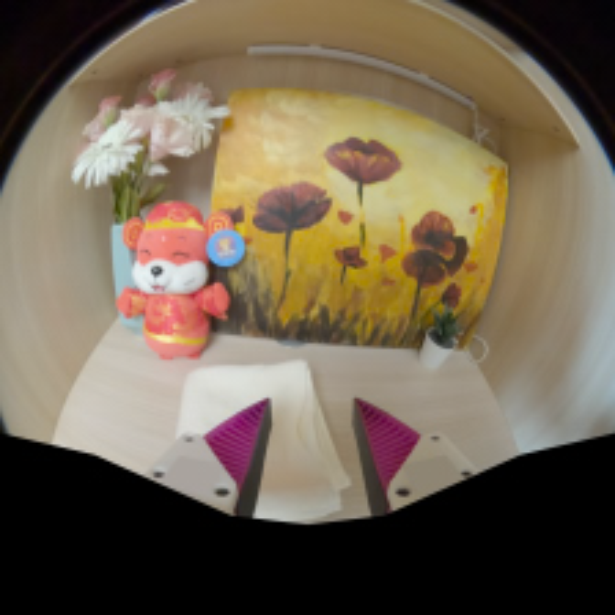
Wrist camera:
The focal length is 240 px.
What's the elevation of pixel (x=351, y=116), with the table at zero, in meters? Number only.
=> 0.357
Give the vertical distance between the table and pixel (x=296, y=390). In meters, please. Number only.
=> 0.017
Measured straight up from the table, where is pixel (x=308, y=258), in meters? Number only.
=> 0.142
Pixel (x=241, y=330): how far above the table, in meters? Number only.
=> 0.018
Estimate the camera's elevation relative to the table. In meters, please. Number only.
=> 0.275
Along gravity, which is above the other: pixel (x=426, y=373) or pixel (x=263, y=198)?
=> pixel (x=263, y=198)
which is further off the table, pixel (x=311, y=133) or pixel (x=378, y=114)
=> pixel (x=378, y=114)
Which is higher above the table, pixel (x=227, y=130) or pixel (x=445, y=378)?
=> pixel (x=227, y=130)
